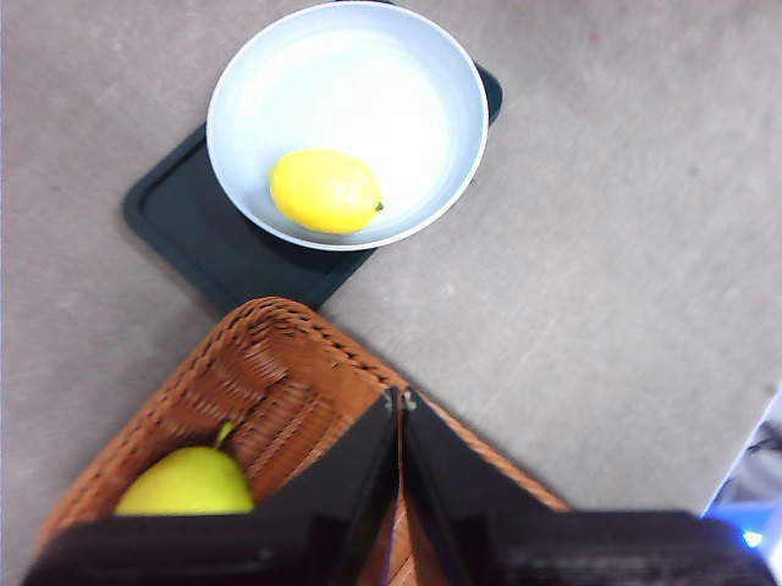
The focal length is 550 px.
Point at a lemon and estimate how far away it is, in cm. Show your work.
Location: (324, 189)
Opposite edges: (270, 186), (380, 196)
Span in the image = sqrt((380 - 270)^2 + (196 - 186)^2) = 110 px
Real span: about 7.5 cm
Depth = focal length * real span / span in the image = 550 * 7.5 / 110 = 37.5 cm
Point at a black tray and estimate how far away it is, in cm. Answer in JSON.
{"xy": [177, 208], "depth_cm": 42.1}
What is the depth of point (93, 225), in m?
0.421
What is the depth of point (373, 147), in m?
0.431
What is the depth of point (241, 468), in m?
0.354
